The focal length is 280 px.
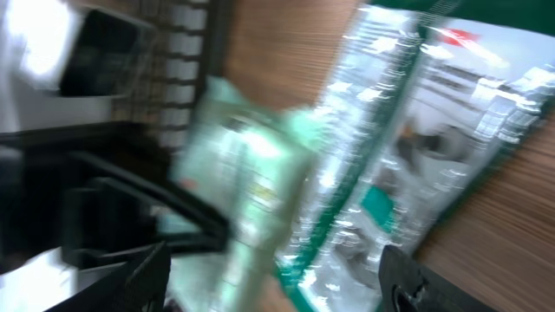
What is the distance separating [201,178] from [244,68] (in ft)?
0.940

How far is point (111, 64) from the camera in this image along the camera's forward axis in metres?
0.134

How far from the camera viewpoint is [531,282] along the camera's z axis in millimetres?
137

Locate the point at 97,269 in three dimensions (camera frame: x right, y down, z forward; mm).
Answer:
(-85, 55, 134)

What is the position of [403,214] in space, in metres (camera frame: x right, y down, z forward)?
(0.080, 0.037, 0.174)

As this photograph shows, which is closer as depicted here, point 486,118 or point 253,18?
point 486,118

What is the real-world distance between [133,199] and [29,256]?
0.052 metres

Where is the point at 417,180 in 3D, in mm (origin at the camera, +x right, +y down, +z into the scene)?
(85, 15, 167)

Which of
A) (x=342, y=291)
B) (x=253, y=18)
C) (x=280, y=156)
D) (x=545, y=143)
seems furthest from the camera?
(x=253, y=18)

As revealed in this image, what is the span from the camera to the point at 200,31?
40.4 cm

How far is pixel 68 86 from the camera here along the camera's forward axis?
12.0 centimetres

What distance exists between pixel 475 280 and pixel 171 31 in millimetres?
413

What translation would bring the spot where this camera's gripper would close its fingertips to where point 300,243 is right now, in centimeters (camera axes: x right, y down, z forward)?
(2.4, 4.6, 16.1)

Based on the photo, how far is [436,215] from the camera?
16.2cm

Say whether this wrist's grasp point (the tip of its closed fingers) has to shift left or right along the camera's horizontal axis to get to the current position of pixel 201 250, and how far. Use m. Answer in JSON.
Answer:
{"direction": "left", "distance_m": 0.034}

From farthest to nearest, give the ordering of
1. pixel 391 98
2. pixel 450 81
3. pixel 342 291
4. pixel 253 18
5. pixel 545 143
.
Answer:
pixel 253 18 > pixel 342 291 > pixel 391 98 > pixel 450 81 > pixel 545 143

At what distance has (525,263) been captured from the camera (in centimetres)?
13.8

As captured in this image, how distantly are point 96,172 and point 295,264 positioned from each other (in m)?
0.193

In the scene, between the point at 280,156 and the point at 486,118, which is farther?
the point at 486,118

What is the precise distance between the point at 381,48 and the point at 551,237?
13.9cm

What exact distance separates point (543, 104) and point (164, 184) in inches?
7.09

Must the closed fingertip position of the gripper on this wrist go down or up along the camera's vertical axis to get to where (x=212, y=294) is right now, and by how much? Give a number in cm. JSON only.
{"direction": "down", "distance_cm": 3.2}

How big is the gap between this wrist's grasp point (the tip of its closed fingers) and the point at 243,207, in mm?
32

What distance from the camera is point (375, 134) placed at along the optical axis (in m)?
0.199

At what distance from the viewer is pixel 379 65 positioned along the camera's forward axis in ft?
0.637

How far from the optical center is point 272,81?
32.6cm

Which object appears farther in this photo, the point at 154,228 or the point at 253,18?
the point at 253,18
